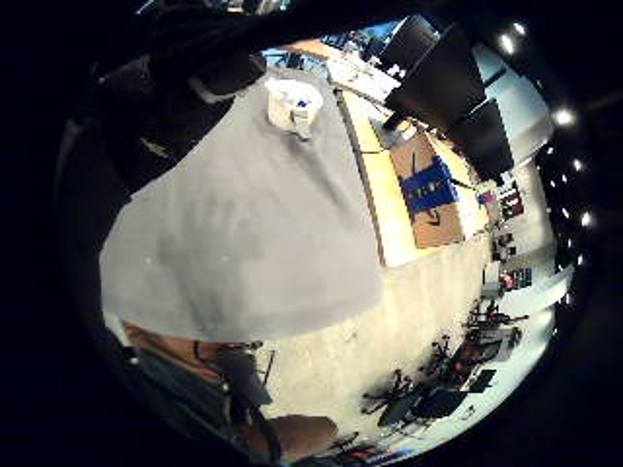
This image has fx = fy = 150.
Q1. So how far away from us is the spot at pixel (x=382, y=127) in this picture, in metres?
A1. 0.560 metres

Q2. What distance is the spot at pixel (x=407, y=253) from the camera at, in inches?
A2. 16.3 inches

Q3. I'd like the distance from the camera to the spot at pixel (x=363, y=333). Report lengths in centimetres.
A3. 101.4 centimetres

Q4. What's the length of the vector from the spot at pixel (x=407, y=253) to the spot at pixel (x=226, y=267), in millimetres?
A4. 478 millimetres

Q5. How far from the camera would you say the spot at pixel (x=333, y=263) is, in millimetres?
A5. 279 millimetres

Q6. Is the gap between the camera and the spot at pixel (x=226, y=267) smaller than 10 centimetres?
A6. No

